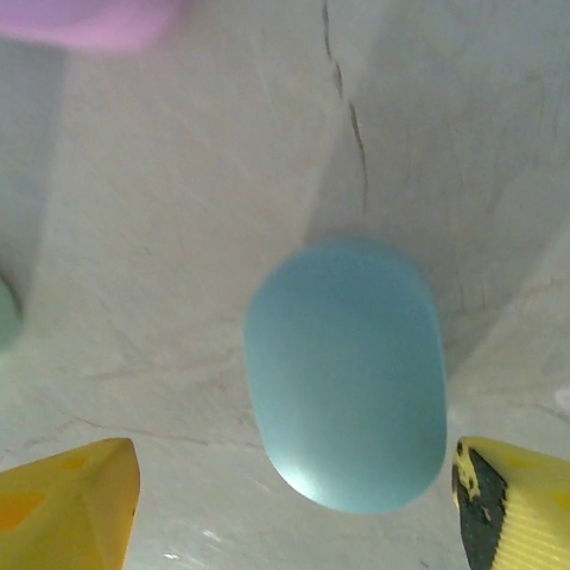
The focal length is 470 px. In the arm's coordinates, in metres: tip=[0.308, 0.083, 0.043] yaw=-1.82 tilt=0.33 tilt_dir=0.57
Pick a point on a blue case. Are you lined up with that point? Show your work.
Blue case: pixel (346, 369)
Spot straight below the gripper: (301, 443)
Offset right in the picture ≈ 0.009 m
Offset up in the picture ≈ 0.018 m
Picture right, in the arm's axes = (cos(yaw), sin(yaw)) = (cos(-1.82), sin(-1.82)) = (-0.247, -0.969)
Picture up, in the arm's axes = (-sin(yaw), cos(yaw)) = (0.969, -0.247)
Move = offset right × picture right + offset up × picture up = 0.009 × (-0.247, -0.969) + 0.018 × (0.969, -0.247) = (0.015, -0.013) m
Goal = tip + move = (0.308, 0.083) + (0.015, -0.013) = (0.323, 0.070) m
Length of the move = √(0.015² + (-0.013)²) = 0.01985 m
Lined up (within 0.02 m)? 0.01985 < 0.02, so yes
